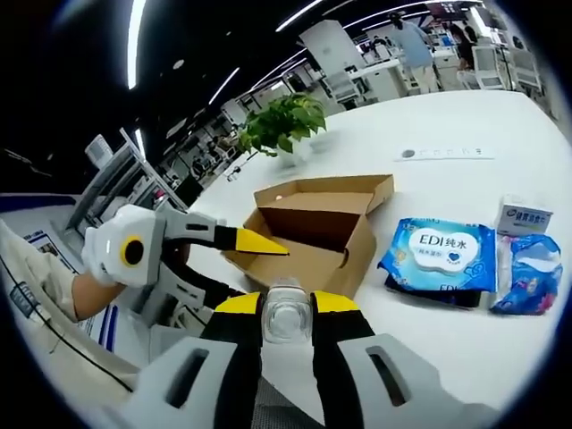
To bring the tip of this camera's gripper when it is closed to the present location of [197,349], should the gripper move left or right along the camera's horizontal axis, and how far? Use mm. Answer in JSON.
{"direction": "left", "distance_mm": 44}

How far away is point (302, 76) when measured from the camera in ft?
15.56

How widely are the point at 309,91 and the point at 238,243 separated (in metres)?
6.04

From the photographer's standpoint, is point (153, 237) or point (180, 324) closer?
point (153, 237)

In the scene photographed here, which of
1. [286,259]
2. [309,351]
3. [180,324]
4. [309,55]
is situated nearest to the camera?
[309,351]

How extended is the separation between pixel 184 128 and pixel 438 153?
6.74 meters

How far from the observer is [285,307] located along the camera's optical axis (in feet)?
0.30

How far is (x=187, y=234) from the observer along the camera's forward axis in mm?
162

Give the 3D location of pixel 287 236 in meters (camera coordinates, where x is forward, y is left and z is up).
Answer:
(0.471, -0.001, -0.063)

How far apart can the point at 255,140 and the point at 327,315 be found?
69.1 cm

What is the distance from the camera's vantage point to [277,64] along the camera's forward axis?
4.60 m

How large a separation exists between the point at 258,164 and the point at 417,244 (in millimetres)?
1075

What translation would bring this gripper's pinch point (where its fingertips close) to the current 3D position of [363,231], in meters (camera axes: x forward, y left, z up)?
(0.131, -0.100, 0.025)

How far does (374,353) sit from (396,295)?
0.747ft

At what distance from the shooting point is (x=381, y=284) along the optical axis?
252 millimetres

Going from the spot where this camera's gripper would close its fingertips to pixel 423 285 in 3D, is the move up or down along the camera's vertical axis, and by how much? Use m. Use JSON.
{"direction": "down", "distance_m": 0.037}

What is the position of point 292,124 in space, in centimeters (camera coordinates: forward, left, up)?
(64.2, -2.1, 31.9)

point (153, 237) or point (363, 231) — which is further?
point (363, 231)

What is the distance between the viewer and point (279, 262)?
0.42 metres

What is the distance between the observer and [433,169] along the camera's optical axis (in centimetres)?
32.9

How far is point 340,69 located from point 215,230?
18.758ft

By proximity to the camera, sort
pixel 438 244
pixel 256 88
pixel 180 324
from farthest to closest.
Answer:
1. pixel 256 88
2. pixel 180 324
3. pixel 438 244

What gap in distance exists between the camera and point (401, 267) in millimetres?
214

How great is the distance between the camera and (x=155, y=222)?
144 millimetres

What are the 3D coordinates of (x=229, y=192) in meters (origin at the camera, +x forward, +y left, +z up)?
(1.100, 0.349, 0.113)

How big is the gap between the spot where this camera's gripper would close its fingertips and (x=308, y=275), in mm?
230

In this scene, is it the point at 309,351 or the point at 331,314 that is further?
the point at 309,351
